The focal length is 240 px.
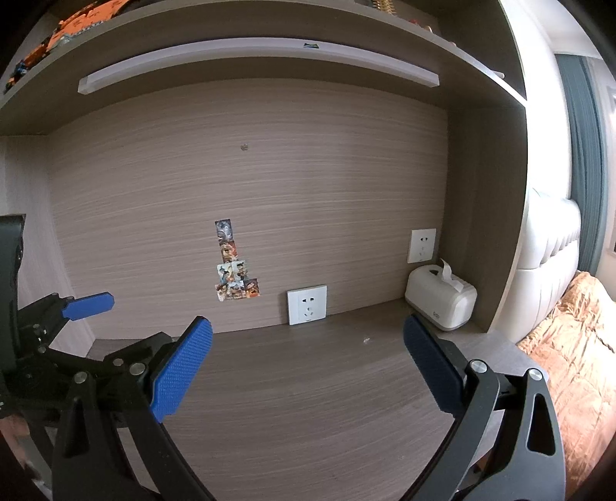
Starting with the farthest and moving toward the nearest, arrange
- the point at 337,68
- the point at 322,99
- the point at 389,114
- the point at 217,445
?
the point at 389,114 > the point at 322,99 > the point at 337,68 > the point at 217,445

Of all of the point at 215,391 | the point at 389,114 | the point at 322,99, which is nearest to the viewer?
the point at 215,391

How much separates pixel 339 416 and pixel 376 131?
505 millimetres

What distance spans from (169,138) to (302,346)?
0.455m

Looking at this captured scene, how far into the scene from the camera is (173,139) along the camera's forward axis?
320mm

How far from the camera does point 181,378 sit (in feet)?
0.241

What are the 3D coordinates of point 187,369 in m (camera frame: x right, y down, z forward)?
(-0.048, 0.047, 0.079)

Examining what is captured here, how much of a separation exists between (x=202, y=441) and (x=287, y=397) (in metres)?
0.155

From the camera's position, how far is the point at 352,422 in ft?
0.907

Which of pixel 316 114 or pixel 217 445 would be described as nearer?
pixel 217 445

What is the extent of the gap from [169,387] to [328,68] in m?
0.403

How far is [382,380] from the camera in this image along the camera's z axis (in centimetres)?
34.8

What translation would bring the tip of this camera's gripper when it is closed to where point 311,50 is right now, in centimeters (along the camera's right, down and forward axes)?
(0.5, -26.9, 6.9)

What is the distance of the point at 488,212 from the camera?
39.3 cm

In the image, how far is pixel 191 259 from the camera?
0.403m

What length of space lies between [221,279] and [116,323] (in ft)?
0.967

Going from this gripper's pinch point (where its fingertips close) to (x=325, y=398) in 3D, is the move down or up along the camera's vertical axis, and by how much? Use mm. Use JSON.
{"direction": "down", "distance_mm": 192}

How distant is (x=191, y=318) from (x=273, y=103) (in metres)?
0.446

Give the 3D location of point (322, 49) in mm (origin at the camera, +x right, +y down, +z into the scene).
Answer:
(19, -236, 198)

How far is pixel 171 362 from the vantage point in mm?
69

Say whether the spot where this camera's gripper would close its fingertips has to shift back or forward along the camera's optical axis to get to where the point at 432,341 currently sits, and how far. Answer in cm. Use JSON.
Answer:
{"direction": "back", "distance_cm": 4.9}

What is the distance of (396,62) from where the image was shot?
222 mm

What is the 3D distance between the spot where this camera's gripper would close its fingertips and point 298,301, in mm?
363

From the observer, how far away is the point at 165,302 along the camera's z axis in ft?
1.363

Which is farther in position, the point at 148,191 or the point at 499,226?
the point at 499,226

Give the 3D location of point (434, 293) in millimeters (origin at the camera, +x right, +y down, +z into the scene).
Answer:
(281, 87, 463)

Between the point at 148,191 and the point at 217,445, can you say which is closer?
the point at 217,445
